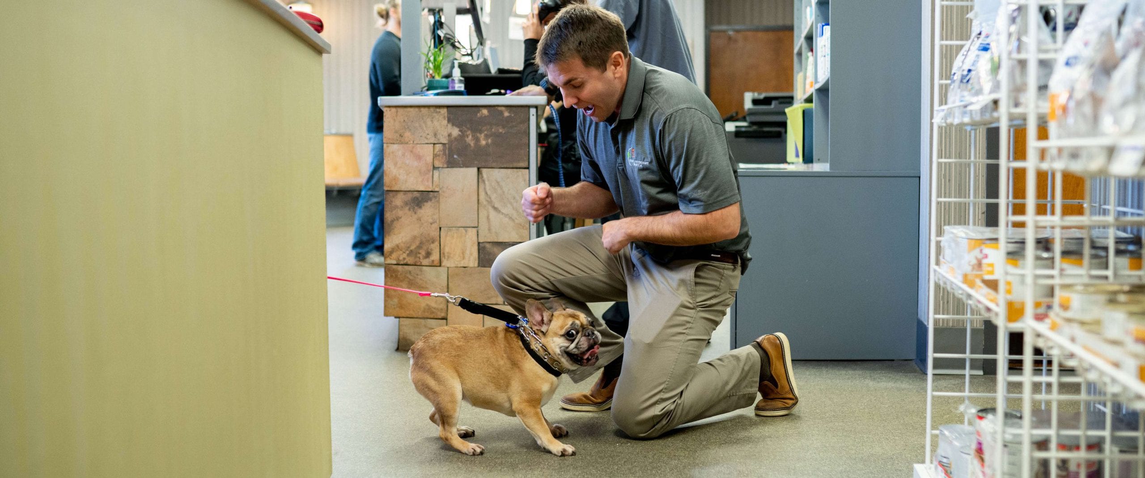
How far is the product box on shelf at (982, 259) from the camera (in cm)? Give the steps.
Edge pixels: (940, 242), (1044, 246)
Physical size ≈ 15.3 cm
Apparent size = √((1044 − 940)² + (246 − 242)²) = 104 px
Focal length ≈ 850 px
Distance = focal length × physical size / apparent size = 850 × 15.3 / 104 = 125.0 cm
